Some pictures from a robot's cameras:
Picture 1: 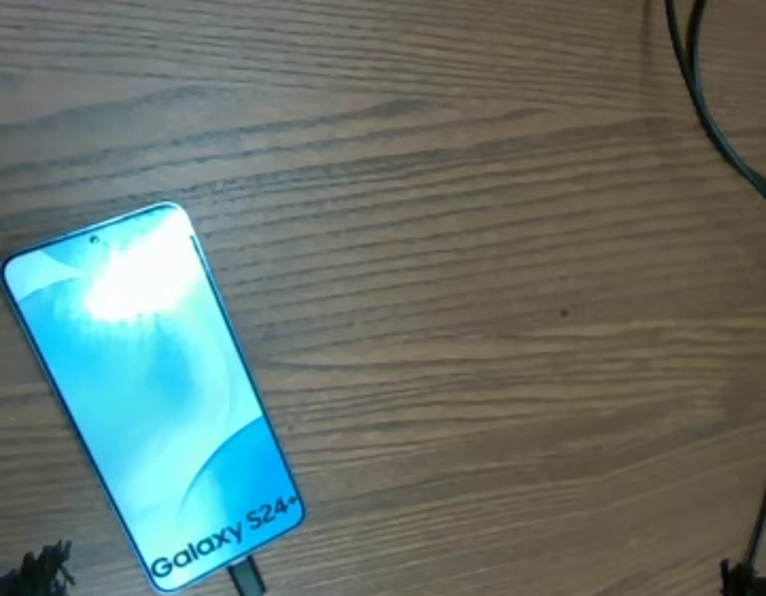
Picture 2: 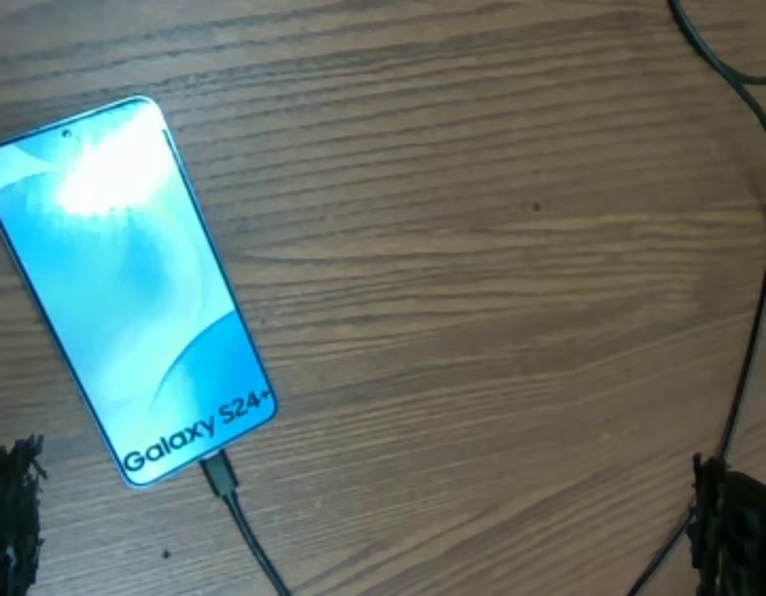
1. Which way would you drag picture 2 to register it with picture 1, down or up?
Down.
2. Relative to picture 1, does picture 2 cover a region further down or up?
Down.
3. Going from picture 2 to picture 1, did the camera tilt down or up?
Up.
